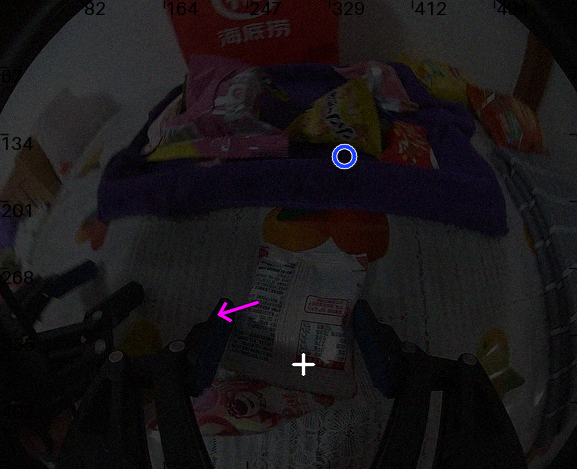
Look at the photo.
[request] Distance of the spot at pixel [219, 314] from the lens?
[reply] About 3.7 in from the camera.
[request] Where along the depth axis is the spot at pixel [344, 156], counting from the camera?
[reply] About 6.5 in.
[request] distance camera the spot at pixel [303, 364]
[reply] Roughly 3.8 in.
